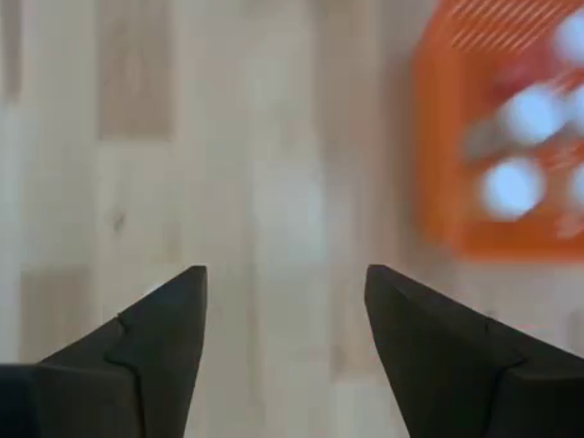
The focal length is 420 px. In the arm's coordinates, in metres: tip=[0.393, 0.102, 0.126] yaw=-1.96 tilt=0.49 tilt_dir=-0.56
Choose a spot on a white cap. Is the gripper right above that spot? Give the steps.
White cap: pixel (516, 179)
Where the gripper would land: (246, 269)
Gap right in the image ≈ 0.127 m
Gap up in the image ≈ 0.044 m
Image right, in the arm's axes = (cos(yaw), sin(yaw)) = (cos(-1.96), sin(-1.96)) = (-0.379, -0.925)
Image up, in the arm's axes = (-sin(yaw), cos(yaw)) = (0.925, -0.379)
Move = gap right × image right + gap up × image up = 0.127 × (-0.379, -0.925) + 0.044 × (0.925, -0.379) = (-0.007, -0.134) m
Target = tip + move = (0.393, 0.102) + (-0.007, -0.134) = (0.386, -0.032) m
Length of the move = √((-0.007)² + (-0.134)²) = 0.134 m
Lined up (within 0.02 m)? 0.134 ≥ 0.02, so no
